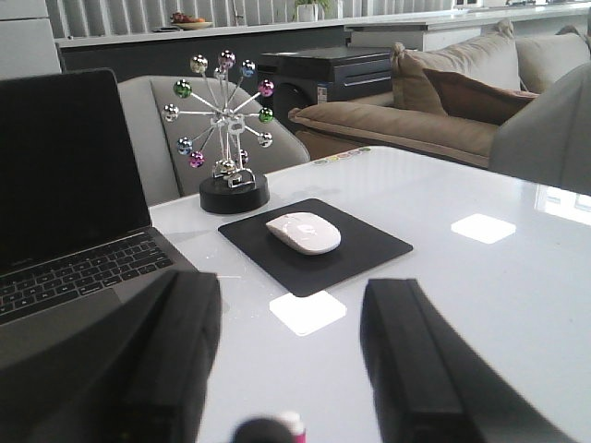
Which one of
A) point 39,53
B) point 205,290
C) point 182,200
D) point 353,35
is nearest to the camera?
point 205,290

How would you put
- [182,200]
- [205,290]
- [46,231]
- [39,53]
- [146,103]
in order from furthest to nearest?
[39,53] → [146,103] → [182,200] → [46,231] → [205,290]

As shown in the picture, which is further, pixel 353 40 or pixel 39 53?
pixel 39 53

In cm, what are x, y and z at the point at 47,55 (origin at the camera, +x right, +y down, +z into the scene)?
(-139.9, -81.7, 256.9)

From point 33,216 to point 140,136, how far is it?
355 mm

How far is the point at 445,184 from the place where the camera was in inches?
28.03

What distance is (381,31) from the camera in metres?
2.09

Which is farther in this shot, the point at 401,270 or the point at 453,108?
the point at 453,108

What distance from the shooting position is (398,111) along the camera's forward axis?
1.44 meters

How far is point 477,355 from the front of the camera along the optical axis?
0.08 m

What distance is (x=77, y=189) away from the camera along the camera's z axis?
1.791 ft

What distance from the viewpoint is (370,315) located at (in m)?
0.11

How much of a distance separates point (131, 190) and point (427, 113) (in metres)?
1.06

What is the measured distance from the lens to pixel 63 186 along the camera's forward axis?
0.54 meters

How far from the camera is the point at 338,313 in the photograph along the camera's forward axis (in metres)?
0.42

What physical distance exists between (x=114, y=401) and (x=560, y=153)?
90.6 cm

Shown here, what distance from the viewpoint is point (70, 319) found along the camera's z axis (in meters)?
0.42

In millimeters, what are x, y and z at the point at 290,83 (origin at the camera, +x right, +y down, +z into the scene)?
(-26, -525, 2025)

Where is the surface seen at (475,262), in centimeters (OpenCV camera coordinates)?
(19.4, 6.7, 49.4)

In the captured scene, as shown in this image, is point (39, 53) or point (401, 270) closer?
point (401, 270)

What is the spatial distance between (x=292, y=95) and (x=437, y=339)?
1.95 m

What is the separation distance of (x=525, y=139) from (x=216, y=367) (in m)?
0.75

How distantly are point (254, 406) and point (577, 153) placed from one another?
0.73 meters
